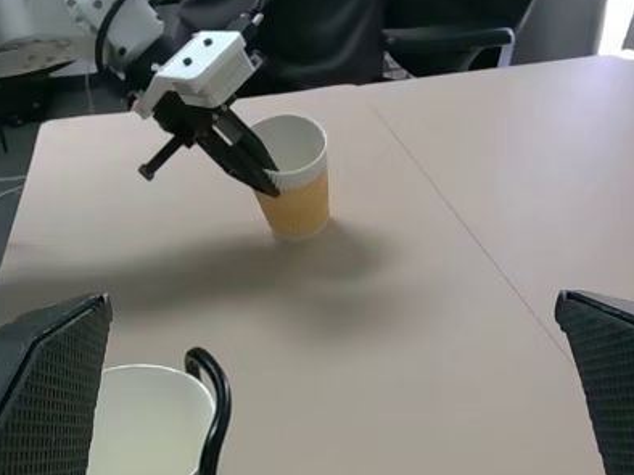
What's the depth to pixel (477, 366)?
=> 40.2 centimetres.
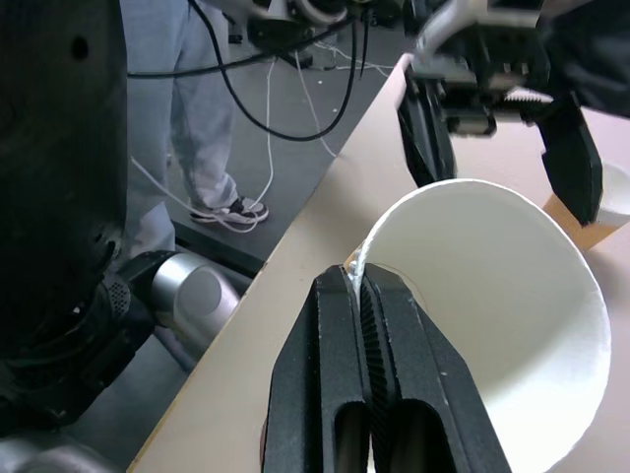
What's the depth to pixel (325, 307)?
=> 7.2 centimetres.
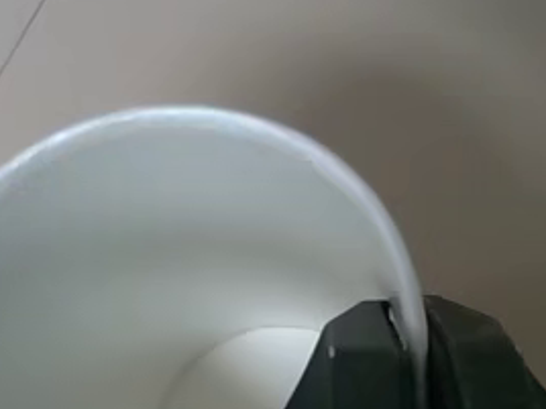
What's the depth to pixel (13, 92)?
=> 24.3 centimetres.
